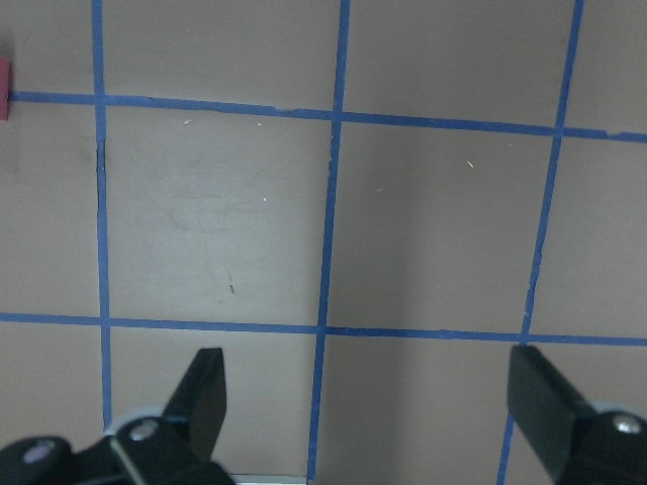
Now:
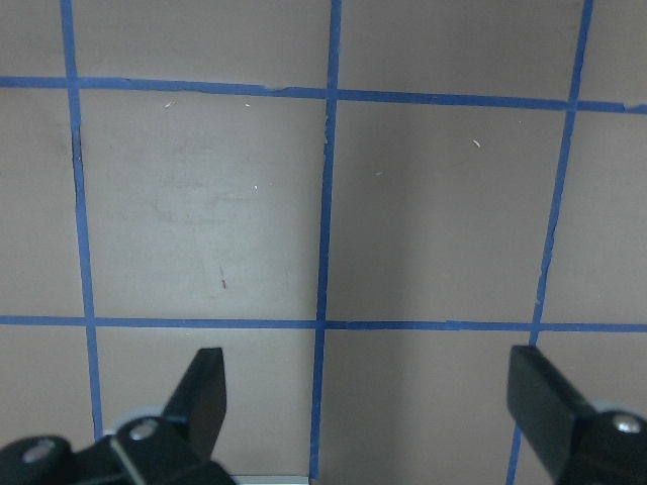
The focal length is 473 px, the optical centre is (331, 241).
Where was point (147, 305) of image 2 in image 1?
[159, 307]
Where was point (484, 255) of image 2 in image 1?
[476, 268]
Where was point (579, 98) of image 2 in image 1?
[565, 125]
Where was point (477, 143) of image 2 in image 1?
[470, 164]
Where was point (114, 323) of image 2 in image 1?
[127, 324]
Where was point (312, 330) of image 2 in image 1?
[314, 336]
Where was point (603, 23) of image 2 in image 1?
[587, 58]
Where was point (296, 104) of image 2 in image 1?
[304, 124]
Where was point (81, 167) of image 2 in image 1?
[104, 177]
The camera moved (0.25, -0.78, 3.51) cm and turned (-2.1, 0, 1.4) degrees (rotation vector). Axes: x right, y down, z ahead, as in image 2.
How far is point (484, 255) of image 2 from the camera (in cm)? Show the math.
Match in image 1: (476, 268)
Lens distortion: small
Corrected for the turn = (476, 268) rotated by (2.1, 0, -1.4) degrees = (476, 247)
Shift in x = 476 - 484 = -8 px, too small to triangulate
Depth ≈ 50.5 cm
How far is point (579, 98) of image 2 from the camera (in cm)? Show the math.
Match in image 1: (565, 125)
Lens distortion: small
Corrected for the turn = (565, 125) rotated by (2.1, 0, -1.4) degrees = (564, 101)
Shift in x = 564 - 579 = -15 px
Pixels from centre = 564 - 331 = 233 px
Depth = (focal length * move right - pixels from centre * move ahead) / shift = (473 * 0.25 - 233 * 3.51) / (-15) = (118.25 - 817.83) / (-15) = -699.58 / (-15) = 46.6 cm
